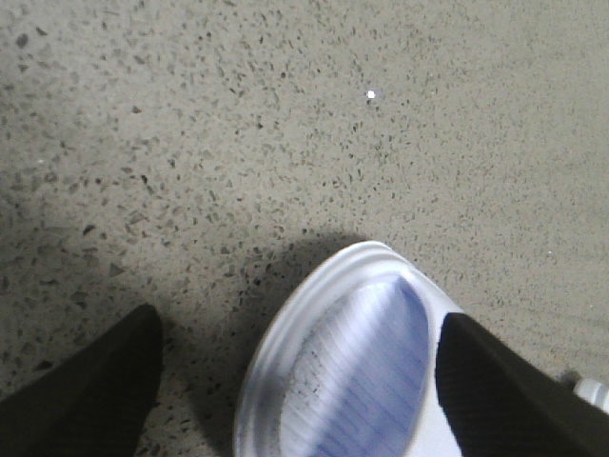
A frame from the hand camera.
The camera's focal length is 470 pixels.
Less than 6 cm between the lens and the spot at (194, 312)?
no

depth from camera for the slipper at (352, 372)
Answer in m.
0.165

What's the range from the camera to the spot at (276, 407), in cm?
12.6

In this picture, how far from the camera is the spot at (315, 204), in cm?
17.2

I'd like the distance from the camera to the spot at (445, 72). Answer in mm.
231

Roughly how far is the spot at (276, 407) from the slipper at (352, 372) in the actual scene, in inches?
1.8

